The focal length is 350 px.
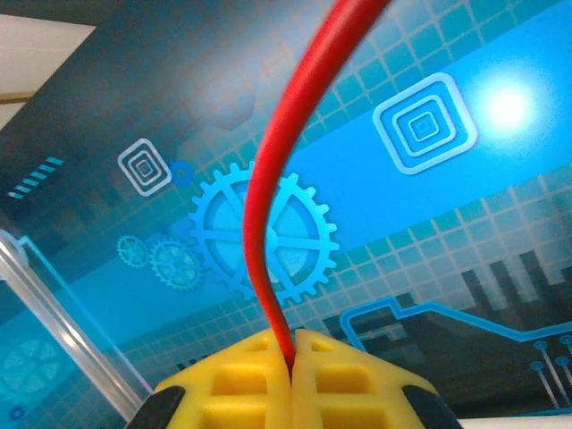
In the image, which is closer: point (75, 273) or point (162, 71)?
point (162, 71)

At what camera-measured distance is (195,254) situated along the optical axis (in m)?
0.69

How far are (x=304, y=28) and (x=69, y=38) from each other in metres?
2.71

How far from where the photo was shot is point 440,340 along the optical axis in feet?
2.01

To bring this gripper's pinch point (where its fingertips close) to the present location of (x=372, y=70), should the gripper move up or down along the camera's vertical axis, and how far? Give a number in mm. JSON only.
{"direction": "up", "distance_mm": 238}

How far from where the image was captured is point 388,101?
488 mm

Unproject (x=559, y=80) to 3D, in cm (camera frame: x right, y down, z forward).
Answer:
(33.2, -16.8, 42.3)

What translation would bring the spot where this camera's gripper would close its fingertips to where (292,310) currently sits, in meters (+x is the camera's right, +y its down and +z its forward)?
(0.009, 0.145, 0.588)

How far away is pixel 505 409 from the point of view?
0.63m

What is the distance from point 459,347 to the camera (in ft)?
1.99

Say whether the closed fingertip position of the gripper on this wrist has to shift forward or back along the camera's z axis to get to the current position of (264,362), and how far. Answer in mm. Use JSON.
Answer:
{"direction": "back", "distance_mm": 20}

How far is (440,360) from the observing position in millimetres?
629

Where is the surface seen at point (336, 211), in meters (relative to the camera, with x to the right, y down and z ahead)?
(0.081, -0.011, 0.576)

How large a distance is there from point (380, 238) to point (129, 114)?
0.48 metres

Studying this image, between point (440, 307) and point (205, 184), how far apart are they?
0.46 meters

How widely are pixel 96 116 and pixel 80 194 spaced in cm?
17.6

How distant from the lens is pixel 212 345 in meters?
0.78

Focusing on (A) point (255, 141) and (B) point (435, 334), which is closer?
(A) point (255, 141)

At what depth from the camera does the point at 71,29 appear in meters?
2.40

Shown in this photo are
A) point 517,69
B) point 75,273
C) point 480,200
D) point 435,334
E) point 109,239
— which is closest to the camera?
point 517,69

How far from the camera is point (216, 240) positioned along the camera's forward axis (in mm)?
667

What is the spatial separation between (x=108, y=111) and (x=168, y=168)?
0.14 metres

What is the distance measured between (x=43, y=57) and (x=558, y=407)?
3.18m

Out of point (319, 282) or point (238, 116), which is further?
point (319, 282)

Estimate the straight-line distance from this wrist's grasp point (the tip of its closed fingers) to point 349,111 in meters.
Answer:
0.47

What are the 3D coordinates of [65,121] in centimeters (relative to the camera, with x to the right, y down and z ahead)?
(-41.9, -18.2, 65.6)

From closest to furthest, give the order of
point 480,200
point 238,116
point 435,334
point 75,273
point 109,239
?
1. point 480,200
2. point 238,116
3. point 435,334
4. point 109,239
5. point 75,273
